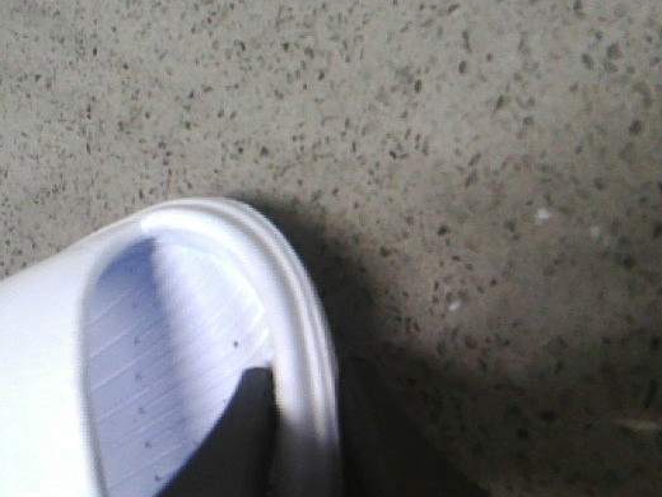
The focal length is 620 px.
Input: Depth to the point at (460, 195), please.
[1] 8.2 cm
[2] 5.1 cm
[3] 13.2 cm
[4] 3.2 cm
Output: 3
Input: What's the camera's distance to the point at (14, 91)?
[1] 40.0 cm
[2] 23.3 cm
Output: 2
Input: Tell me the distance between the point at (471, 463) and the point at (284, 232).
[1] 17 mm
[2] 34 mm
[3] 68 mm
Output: 3
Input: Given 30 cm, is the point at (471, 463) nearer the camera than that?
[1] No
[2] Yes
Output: 2
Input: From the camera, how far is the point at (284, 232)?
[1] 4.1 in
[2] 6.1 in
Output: 2
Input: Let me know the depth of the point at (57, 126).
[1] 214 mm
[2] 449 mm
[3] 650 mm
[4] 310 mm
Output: 1
